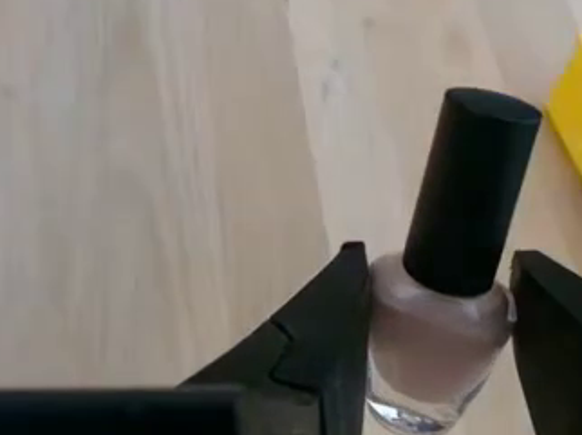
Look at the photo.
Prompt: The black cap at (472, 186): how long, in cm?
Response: 3.4 centimeters.

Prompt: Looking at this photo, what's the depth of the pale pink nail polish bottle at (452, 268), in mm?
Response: 94 millimeters.

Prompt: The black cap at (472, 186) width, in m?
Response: 0.015 meters.

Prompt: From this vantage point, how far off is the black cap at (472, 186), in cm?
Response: 8.9 centimeters.

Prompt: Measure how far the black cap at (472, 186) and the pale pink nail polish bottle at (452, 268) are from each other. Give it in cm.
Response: 1.4 centimeters.

